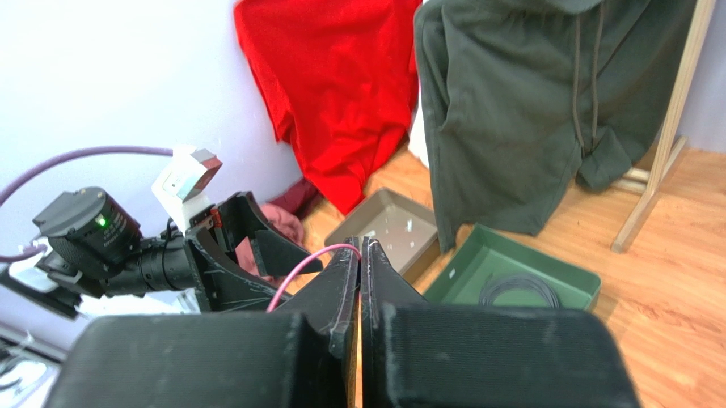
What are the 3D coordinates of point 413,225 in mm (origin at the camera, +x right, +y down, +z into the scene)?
(112, 47, 751)

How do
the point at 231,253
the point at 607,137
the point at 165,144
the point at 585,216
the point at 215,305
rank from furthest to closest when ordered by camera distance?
the point at 165,144 → the point at 585,216 → the point at 607,137 → the point at 231,253 → the point at 215,305

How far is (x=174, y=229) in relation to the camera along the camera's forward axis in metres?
0.362

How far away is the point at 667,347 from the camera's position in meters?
0.467

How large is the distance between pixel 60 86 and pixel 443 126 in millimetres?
617

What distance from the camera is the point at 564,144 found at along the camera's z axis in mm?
576

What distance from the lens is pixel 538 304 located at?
1.835 feet

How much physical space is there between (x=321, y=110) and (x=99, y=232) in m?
0.611

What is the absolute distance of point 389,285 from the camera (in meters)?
0.092

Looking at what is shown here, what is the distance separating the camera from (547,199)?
0.636 metres

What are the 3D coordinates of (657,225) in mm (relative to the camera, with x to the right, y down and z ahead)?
(475, 36, 575)

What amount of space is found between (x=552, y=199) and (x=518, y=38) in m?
0.296

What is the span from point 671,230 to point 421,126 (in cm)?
47.3

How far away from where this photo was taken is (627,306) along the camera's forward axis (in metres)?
0.514

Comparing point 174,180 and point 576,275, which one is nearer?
point 174,180

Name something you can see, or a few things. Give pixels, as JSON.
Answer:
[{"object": "pink strand", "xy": [295, 271]}]

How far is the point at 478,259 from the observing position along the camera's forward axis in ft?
2.108

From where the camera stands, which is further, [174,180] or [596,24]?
[596,24]
